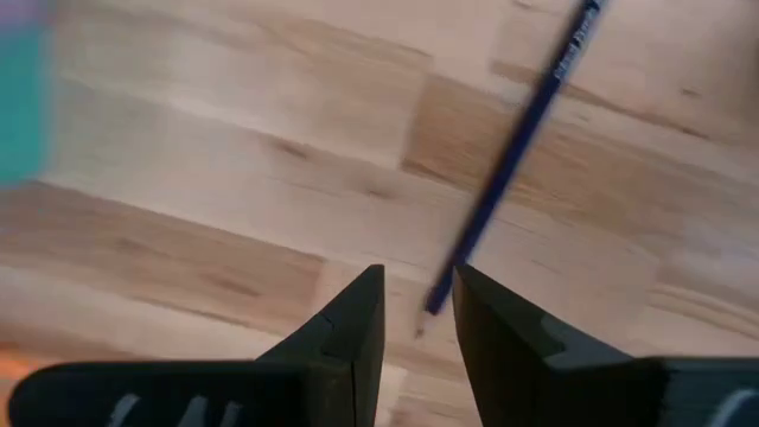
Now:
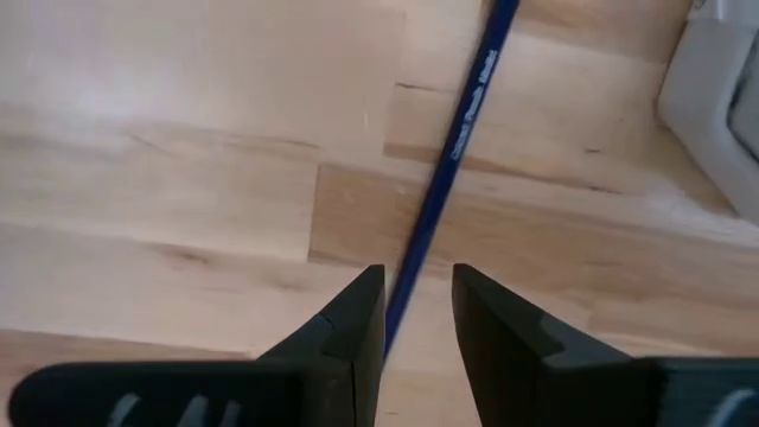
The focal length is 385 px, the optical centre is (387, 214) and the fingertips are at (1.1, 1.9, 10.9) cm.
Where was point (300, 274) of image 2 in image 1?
[389, 182]
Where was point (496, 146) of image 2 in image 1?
[596, 76]
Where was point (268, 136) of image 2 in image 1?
[386, 41]
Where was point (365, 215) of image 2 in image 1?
[461, 130]
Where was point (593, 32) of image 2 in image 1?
out of view
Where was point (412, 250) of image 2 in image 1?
[500, 171]
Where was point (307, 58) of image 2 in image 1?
out of view
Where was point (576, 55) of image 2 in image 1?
out of view
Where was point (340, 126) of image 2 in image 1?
[454, 38]
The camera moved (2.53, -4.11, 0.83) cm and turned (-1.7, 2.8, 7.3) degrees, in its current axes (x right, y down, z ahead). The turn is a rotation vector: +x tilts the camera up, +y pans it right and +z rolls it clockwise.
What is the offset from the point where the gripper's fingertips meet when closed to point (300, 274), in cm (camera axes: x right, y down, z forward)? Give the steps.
Match in image 1: (389, 182)
Lens distortion: small
Corrected for the turn = (389, 182) rotated by (1.7, -2.8, -7.3) degrees = (365, 172)
Parallax in y = 172 - 274 = -102 px
Pixels from centre = 172 - 214 = -42 px
Depth = (focal length * move down - pixels from centre * move ahead) / parallax = (385 * (-4.11) - (-42) * 0.83) / (-102) = (-1582.35 - (-34.86)) / (-102) = -1547.49 / (-102) = 15.2 cm
Right of the camera = (x - centre x) * depth / focal length = (300 - 387) * 15.2 / 385 = -3.4 cm
Down from the camera = (y - centre y) * depth / focal length = (274 - 214) * 15.2 / 385 = 2.4 cm
From the fingertips = (right, down, depth) - fingertips = (-3.4, 2.4, 15.2) - (1.1, 1.9, 10.9) = (-4.5, 0.5, 4.3) cm
Would closing now pinch that exact spot? no
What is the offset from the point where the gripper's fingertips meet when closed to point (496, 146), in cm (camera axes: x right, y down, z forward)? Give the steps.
Match in image 1: (596, 76)
Lens distortion: small
Corrected for the turn = (596, 76) rotated by (1.7, -2.8, -7.3) degrees = (555, 42)
Parallax in y = 42 - 146 = -104 px
Pixels from centre = 42 - 214 = -172 px
Depth = (focal length * move down - pixels from centre * move ahead) / parallax = (385 * (-4.11) - (-172) * 0.83) / (-104) = (-1582.35 - (-142.76)) / (-104) = -1439.59 / (-104) = 13.8 cm
Right of the camera = (x - centre x) * depth / focal length = (496 - 387) * 13.8 / 385 = 3.9 cm
Down from the camera = (y - centre y) * depth / focal length = (146 - 214) * 13.8 / 385 = -2.4 cm
From the fingertips = (right, down, depth) - fingertips = (3.9, -2.4, 13.8) - (1.1, 1.9, 10.9) = (2.8, -4.3, 2.9) cm
Would closing now pinch that exact spot? no
